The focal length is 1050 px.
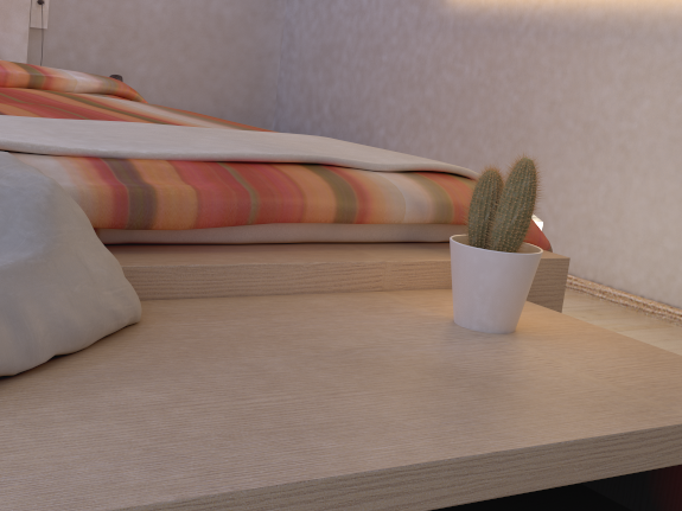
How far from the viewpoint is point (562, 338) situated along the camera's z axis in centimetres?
166

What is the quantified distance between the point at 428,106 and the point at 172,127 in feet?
7.11

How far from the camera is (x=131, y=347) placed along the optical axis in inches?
52.3

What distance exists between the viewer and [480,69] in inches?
157

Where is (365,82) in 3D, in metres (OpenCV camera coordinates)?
(0.11, -0.75, 4.57)

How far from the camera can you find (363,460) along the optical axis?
1.06m

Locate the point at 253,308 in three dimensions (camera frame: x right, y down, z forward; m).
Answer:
(-0.13, 0.08, 1.60)

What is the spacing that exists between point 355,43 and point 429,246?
108 inches

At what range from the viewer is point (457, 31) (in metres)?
4.10

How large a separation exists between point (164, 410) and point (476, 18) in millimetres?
3161

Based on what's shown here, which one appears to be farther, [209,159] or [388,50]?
[388,50]

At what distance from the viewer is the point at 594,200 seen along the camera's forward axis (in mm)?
3569

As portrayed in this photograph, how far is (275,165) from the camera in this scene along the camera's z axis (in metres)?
1.91

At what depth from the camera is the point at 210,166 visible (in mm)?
1806

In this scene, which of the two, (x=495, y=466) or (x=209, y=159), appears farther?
(x=209, y=159)

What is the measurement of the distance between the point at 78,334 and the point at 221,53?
3.83 metres

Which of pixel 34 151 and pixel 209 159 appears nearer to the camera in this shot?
pixel 34 151

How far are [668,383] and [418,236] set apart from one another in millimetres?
664

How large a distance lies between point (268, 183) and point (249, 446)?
815 mm

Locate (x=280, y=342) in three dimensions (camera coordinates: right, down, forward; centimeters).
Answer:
(-8, 12, 144)

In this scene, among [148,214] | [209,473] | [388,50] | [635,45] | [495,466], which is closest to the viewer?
[209,473]

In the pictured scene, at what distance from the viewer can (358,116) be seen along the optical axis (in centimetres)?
462

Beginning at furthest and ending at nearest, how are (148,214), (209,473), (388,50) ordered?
(388,50) → (148,214) → (209,473)
